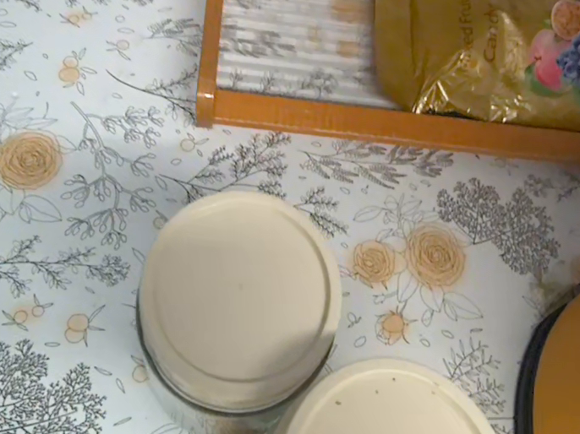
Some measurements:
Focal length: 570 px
Suppose the image is a map with north at the bottom. Is the fruit-printed packet at 533,25 north of the cream lid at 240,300? no
In the horizontal range covered by the cream lid and the fruit-printed packet at 533,25, is the cream lid at the left or right end? left
If a detector's box slid from the fruit-printed packet at 533,25 onto the cream lid by mistake, did it slide left or right? left
If the picture were mirrored top-to-bottom, would the fruit-printed packet at 533,25 then sit nearer the bottom edge than the cream lid? yes
If the camera were focused on the cream lid, would switching to the fruit-printed packet at 533,25 mean focusing farther away? yes
